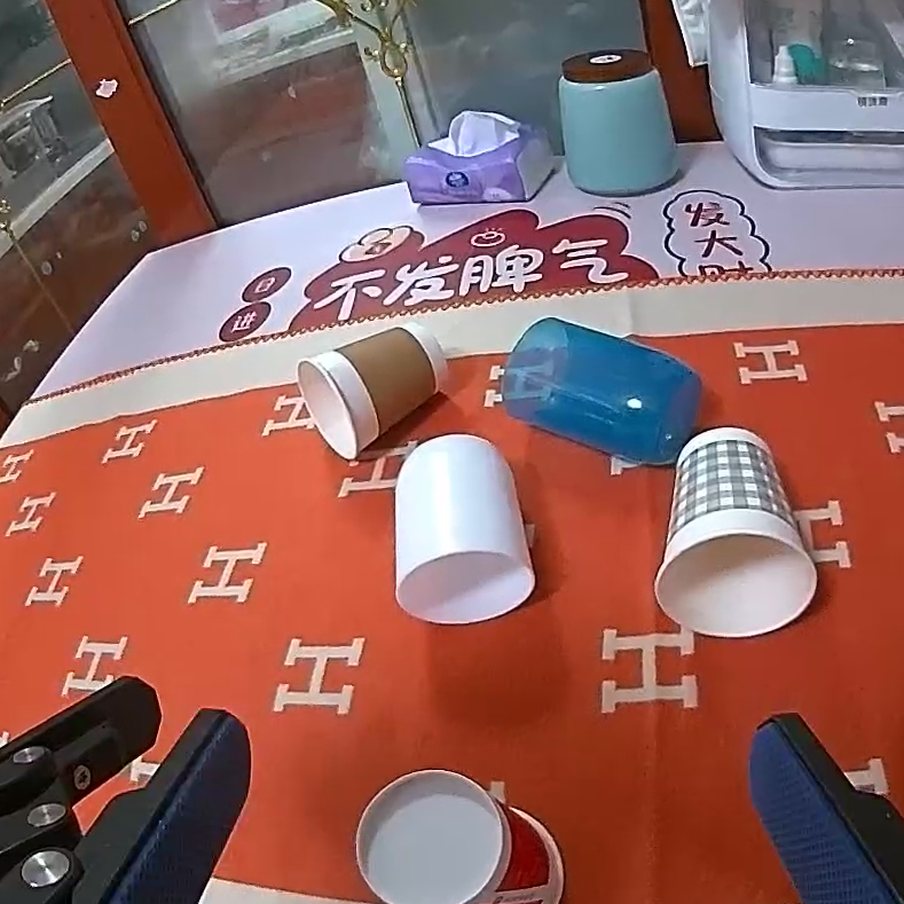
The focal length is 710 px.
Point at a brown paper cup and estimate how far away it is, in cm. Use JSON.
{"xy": [356, 391], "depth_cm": 43.3}
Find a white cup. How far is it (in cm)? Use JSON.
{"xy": [458, 535], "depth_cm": 33.9}
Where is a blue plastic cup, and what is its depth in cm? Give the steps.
Position in the image: (618, 395)
Endpoints: (582, 443), (620, 339)
Apparent size = √((620 - 582)² + (443 - 339)²) = 111 px
Actual size ≈ 6.6 cm
Depth = focal length · actual size / apparent size = 710 · 6.6 / 111 = 42.2 cm
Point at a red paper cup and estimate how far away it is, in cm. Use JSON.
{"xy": [458, 862], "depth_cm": 22.4}
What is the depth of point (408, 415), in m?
0.495
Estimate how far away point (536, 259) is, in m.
0.597
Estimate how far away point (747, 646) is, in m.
0.330
